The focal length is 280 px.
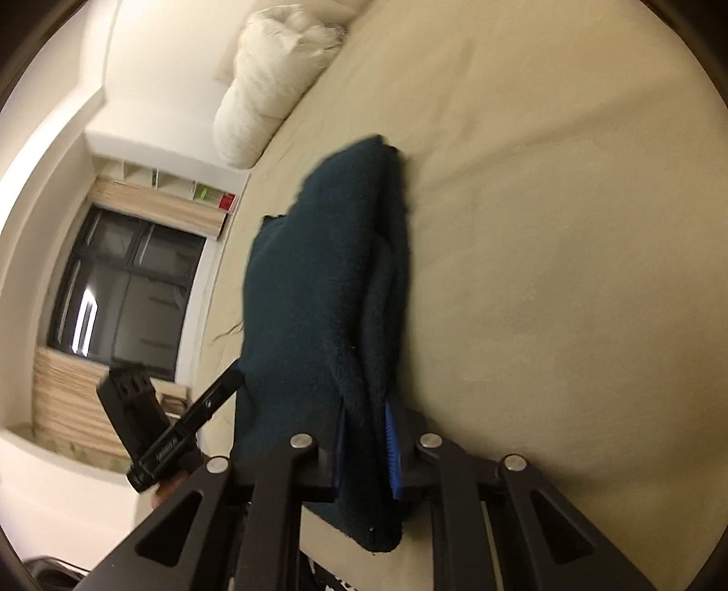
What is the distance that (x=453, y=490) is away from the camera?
0.061 meters

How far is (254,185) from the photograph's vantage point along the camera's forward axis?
1.026 meters

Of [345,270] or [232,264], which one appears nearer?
[345,270]

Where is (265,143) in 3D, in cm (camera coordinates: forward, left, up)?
(114.5, 49.4, 85.5)

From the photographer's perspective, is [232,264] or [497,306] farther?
[232,264]

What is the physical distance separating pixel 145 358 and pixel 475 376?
2.722 m

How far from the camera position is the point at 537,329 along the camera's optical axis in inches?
4.02

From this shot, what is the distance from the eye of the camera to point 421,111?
8.24 inches

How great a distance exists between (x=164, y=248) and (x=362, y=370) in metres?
2.823

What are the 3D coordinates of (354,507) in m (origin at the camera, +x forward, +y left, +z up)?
(0.105, 0.005, -0.087)

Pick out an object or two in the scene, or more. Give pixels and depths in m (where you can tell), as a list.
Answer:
- bed (568,227): 0.096 m
- dark window (122,291)
- garment (318,282)

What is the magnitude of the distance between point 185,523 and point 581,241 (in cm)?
17.4

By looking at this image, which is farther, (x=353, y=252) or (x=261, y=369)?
(x=261, y=369)

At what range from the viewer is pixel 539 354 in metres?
0.099

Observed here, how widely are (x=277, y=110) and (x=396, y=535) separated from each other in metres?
1.360

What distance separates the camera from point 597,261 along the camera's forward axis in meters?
0.084

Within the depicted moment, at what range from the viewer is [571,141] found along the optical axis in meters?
0.095

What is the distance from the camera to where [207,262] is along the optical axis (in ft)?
7.695
